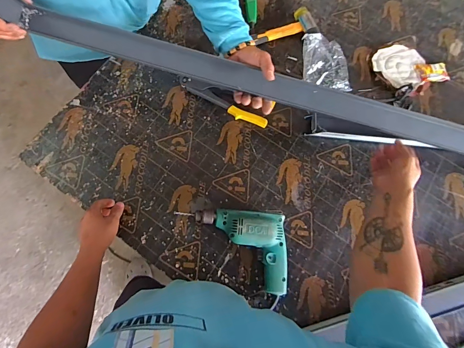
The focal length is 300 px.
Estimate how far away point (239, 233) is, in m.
0.578
